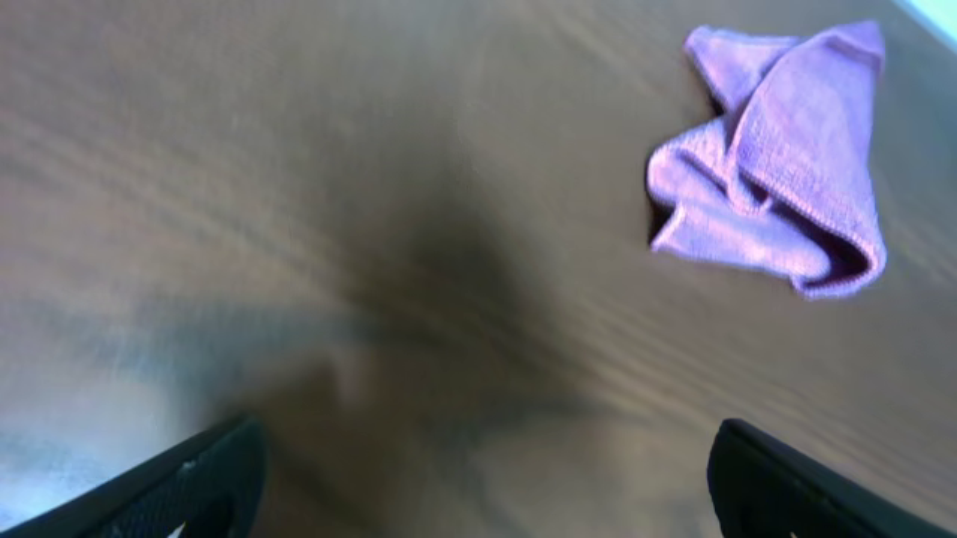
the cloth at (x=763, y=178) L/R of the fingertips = right
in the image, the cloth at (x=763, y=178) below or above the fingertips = above
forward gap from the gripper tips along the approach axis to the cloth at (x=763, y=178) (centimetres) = 19.0
